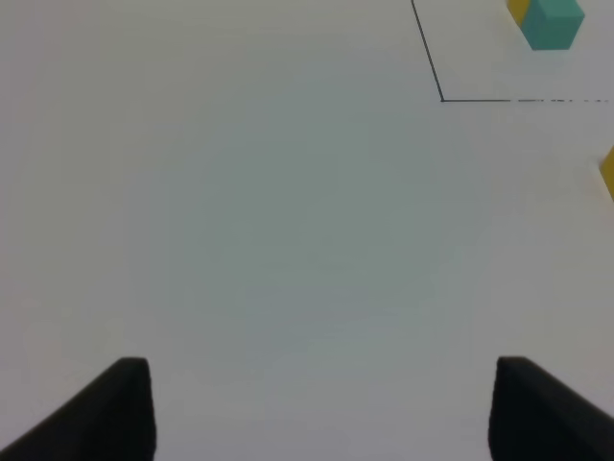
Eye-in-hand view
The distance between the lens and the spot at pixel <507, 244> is 14.9 inches.
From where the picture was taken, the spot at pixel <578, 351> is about 13.1 inches away.
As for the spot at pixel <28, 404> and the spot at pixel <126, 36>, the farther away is the spot at pixel <126, 36>.
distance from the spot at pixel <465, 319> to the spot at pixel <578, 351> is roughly 2.5 inches
